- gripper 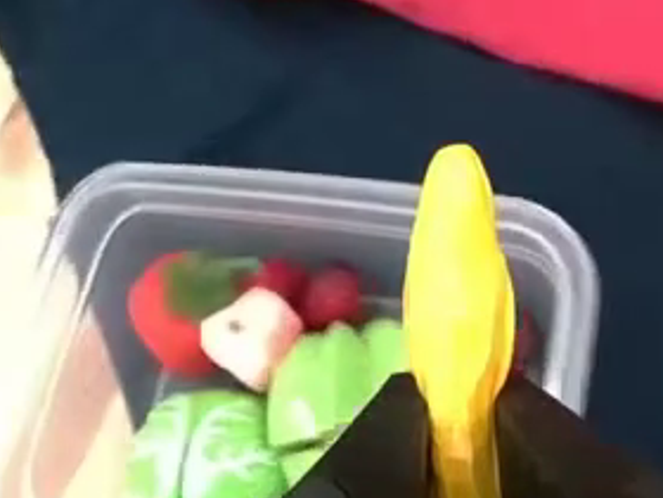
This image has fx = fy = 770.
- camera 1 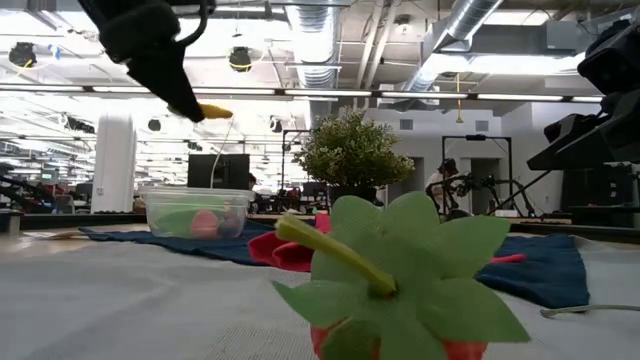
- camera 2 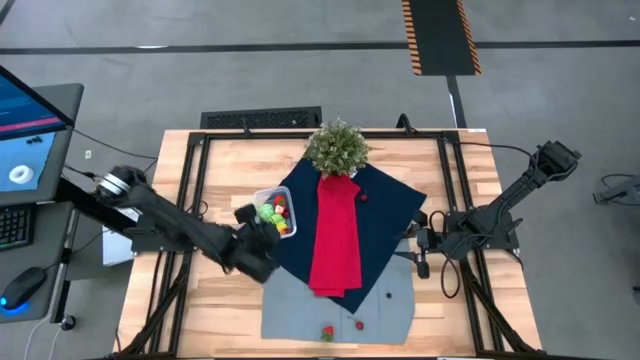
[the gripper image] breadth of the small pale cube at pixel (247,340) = 2.8cm
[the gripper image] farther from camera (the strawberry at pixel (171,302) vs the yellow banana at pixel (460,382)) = the strawberry
